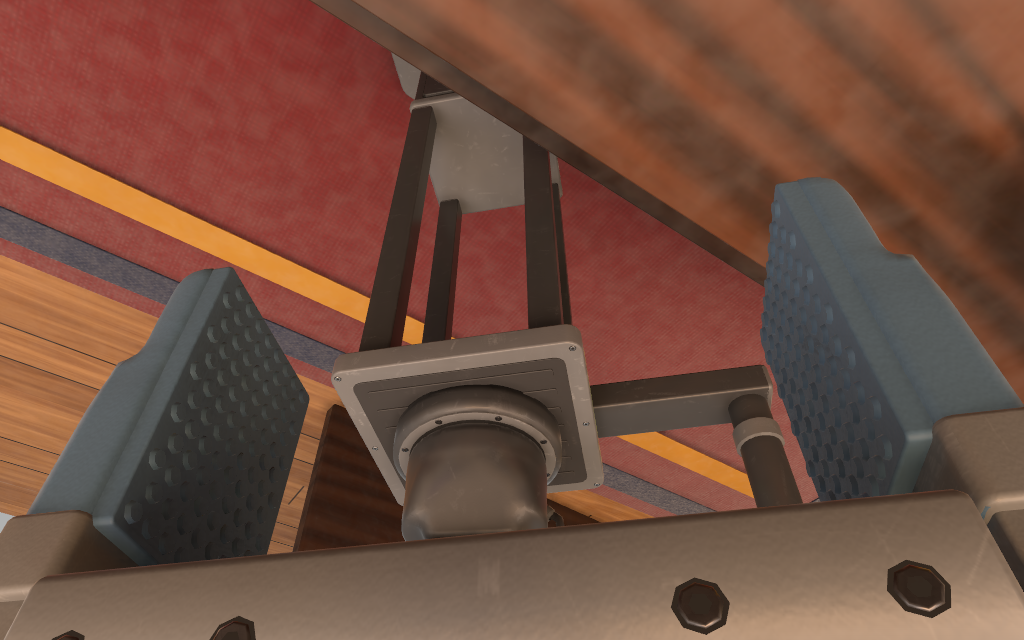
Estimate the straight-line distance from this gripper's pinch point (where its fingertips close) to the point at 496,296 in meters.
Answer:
1.507

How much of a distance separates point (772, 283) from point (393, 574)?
0.284 ft

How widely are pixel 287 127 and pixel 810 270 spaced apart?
1.375m

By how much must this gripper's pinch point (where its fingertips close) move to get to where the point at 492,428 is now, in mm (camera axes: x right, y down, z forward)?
(-14, 82, 369)

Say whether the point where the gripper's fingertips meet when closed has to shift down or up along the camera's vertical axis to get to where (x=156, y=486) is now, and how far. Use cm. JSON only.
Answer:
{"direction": "down", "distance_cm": 2.6}

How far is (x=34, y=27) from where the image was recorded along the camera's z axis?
3.945ft

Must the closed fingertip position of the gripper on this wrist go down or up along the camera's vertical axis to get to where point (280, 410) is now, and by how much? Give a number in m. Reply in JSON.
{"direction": "down", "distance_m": 0.021}

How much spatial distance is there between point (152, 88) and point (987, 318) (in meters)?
1.356

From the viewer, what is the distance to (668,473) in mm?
2145

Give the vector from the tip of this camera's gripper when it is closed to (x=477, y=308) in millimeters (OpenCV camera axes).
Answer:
(-83, -25, 1532)

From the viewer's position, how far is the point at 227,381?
0.116 meters

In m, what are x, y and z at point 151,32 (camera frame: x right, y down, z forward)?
(-0.635, -0.507, 1.209)

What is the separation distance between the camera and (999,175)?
542 mm

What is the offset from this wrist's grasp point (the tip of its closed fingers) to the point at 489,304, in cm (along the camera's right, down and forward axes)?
(-5.4, -3.4, 152.3)

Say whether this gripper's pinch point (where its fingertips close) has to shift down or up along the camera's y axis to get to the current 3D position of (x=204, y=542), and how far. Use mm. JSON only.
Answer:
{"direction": "down", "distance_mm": 37}

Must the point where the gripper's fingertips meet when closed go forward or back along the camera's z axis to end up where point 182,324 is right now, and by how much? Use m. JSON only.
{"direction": "back", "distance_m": 0.018}

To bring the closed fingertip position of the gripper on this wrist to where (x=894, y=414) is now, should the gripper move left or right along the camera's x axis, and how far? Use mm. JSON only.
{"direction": "right", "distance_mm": 44}

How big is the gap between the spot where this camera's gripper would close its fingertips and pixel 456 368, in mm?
377

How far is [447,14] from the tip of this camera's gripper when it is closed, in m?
0.384

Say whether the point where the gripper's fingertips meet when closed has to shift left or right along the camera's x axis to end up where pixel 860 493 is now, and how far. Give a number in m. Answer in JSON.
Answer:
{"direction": "right", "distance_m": 0.047}
